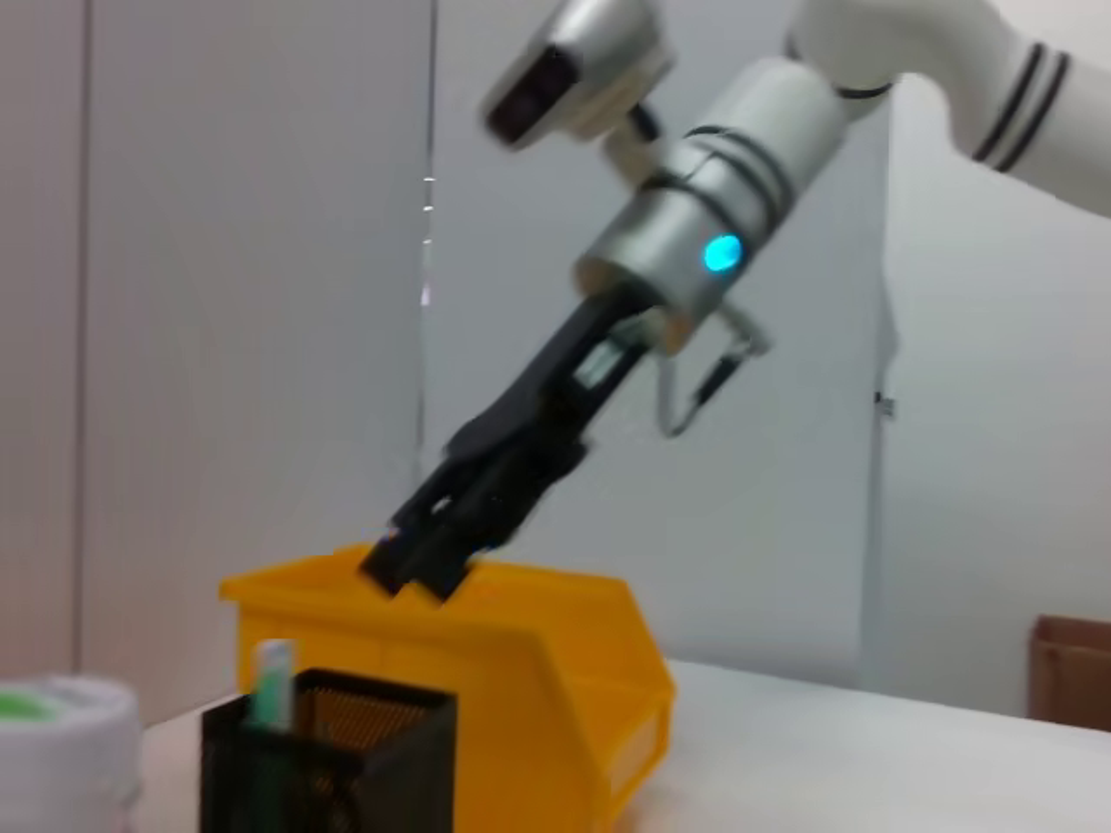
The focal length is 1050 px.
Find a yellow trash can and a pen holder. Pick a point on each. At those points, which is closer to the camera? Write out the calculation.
Yellow trash can: at (549, 658), depth ≈ 48.9 cm
Pen holder: at (365, 764), depth ≈ 36.2 cm
Comparison: 36.2 < 48.9
Closer to the camera: pen holder
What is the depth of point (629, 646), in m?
0.61
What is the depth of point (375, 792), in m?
0.37
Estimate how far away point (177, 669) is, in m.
0.70
